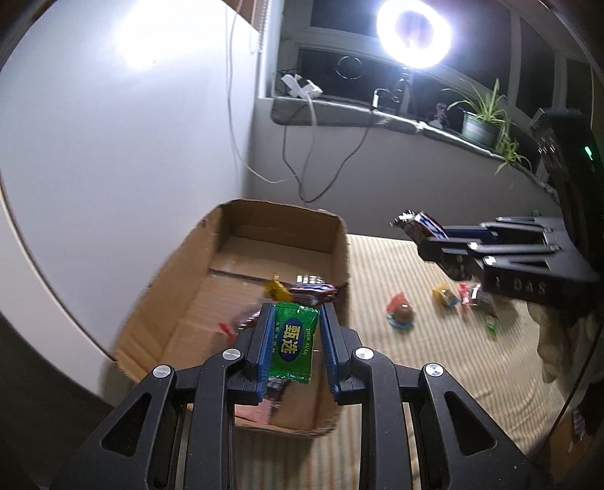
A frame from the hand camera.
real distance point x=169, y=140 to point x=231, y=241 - 0.168 metres
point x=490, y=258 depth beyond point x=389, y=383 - 0.038 metres
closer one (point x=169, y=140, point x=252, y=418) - point x=252, y=418
